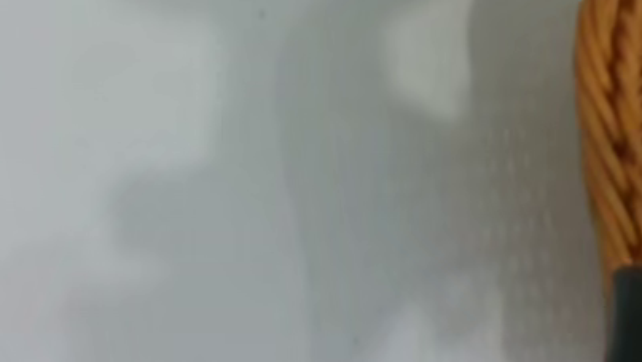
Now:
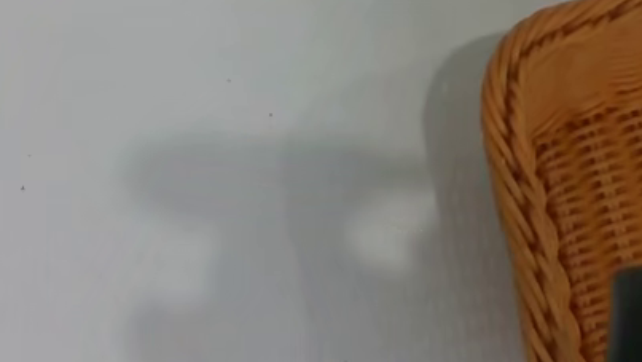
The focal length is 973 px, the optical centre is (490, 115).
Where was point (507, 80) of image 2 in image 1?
[617, 9]
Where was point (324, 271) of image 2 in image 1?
[326, 223]
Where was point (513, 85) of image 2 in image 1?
[626, 16]
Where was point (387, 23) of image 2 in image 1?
out of view
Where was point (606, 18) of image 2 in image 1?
out of view
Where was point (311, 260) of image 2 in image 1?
[310, 208]
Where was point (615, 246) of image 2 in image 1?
out of view
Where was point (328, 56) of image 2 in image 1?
out of view
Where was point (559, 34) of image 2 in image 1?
out of view
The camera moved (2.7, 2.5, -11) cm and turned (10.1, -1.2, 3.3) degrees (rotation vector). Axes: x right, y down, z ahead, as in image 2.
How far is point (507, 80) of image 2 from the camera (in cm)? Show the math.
Same point in image 1: (617, 9)
Lens distortion: small
With the camera's turn undone = (617, 9) rotated by (-10.1, 1.2, -3.3) degrees = (636, 173)
Shift in x = 636 - 507 = 129 px
Pixels from centre = 636 - 490 = 146 px
Depth = (focal length * move right - pixels from centre * move ahead) / shift = (973 * 2.7 - 146 * (-11)) / 129 = (2627.1 - (-1606)) / 129 = 4233.1 / 129 = 32.8 cm
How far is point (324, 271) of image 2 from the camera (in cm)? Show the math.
Same point in image 1: (326, 223)
Lens distortion: small
With the camera's turn undone = (326, 223) rotated by (-10.1, 1.2, -3.3) degrees = (353, 410)
Shift in y = 410 - 271 = 139 px
Pixels from centre = 410 - 115 = 295 px
Depth = (focal length * move down - pixels from centre * move ahead) / shift = (973 * 2.5 - 295 * (-11)) / 139 = (2432.5 - (-3245)) / 139 = 5677.5 / 139 = 40.8 cm
